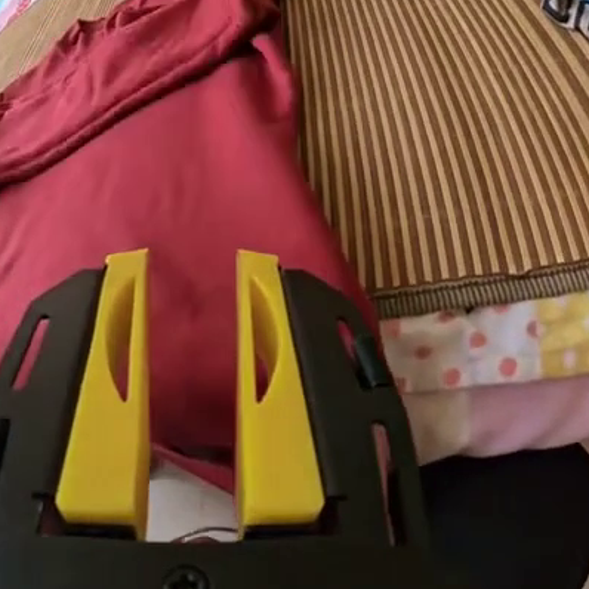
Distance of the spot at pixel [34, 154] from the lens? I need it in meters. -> approximately 0.326 meters
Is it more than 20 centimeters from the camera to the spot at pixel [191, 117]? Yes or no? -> yes
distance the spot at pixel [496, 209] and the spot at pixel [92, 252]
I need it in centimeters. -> approximately 24.4 centimeters
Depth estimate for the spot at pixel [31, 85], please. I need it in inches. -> approximately 16.6 inches
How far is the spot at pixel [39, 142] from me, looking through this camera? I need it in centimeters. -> approximately 32.7 centimeters
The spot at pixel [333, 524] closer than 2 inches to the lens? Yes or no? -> no
